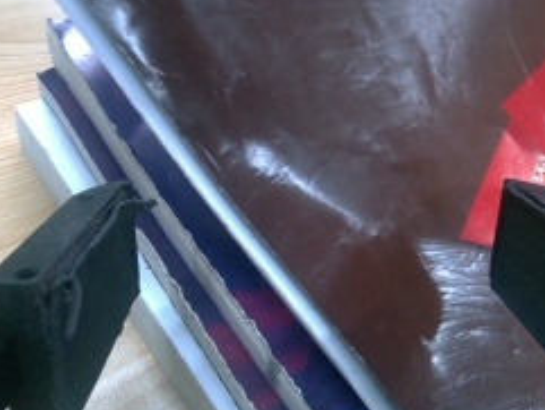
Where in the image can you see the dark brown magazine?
(326, 114)

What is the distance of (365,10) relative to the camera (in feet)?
0.36

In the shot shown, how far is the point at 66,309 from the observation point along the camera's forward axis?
0.07 metres

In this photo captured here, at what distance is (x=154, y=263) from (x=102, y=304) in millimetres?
50

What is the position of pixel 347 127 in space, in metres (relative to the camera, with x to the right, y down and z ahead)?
(0.016, -0.017, 0.108)

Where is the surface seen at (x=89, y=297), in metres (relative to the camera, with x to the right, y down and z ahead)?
(-0.027, 0.014, 0.074)

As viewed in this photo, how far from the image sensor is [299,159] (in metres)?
0.11

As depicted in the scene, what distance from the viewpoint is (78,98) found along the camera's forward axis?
15.2cm

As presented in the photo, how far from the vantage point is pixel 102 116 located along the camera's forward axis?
0.14 metres

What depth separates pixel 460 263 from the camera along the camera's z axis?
114mm

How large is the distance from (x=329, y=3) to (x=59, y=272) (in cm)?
7.8

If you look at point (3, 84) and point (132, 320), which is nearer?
point (132, 320)

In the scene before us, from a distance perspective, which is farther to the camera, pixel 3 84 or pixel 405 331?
pixel 3 84

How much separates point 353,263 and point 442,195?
0.087 feet

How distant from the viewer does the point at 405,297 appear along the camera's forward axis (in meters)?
0.12

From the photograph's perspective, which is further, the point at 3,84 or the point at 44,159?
the point at 3,84

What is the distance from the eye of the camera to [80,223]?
77 millimetres

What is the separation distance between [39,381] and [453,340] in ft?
0.30
